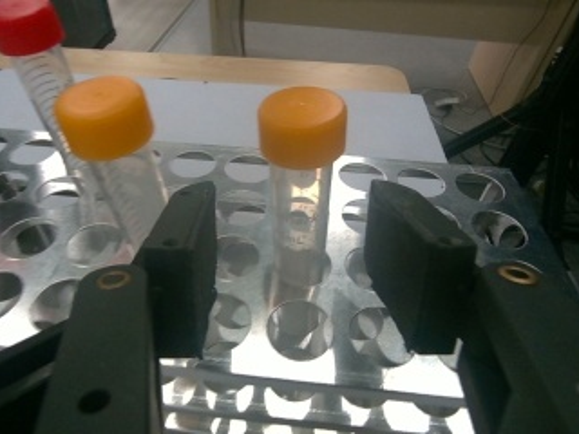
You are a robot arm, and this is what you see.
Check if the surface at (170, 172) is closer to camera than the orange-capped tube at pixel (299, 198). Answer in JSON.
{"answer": false}
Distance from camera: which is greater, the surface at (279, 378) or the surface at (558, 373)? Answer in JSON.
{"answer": "surface at (279, 378)"}
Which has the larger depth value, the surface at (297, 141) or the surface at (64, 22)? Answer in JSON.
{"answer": "surface at (64, 22)"}
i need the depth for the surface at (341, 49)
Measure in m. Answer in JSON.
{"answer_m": 2.054}
